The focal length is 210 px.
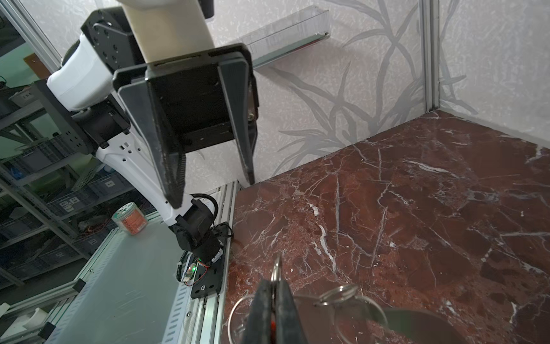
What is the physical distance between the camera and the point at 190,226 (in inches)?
17.95

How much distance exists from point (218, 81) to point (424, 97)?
0.82 m

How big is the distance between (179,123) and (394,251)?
0.40 metres

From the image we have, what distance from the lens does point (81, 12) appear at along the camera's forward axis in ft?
1.80

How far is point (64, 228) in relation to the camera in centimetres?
222.8

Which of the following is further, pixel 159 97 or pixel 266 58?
pixel 266 58

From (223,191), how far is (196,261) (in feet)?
0.92

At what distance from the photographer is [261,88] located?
0.68 meters

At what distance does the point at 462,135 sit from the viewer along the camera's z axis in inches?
21.85

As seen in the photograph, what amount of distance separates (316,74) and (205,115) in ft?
1.94

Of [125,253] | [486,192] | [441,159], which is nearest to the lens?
[486,192]

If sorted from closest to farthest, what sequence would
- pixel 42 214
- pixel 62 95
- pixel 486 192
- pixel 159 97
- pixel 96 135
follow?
pixel 159 97 < pixel 62 95 < pixel 96 135 < pixel 486 192 < pixel 42 214

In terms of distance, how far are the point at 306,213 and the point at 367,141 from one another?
32.3 centimetres

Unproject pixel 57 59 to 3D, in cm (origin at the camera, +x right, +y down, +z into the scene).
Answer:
(-61.5, -30.0, 58.5)

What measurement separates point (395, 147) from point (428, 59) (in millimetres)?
295

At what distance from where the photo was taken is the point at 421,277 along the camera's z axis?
346 millimetres

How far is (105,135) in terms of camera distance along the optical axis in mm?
385

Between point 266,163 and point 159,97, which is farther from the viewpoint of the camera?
point 266,163

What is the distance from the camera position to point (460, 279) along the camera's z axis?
32.6 cm

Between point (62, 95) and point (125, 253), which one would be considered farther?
point (125, 253)

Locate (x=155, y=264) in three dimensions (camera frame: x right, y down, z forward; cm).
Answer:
(-34.3, 24.7, 61.2)

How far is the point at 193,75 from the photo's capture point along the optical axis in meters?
0.15

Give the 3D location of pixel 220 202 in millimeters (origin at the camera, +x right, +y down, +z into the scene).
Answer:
(-191, 99, 743)
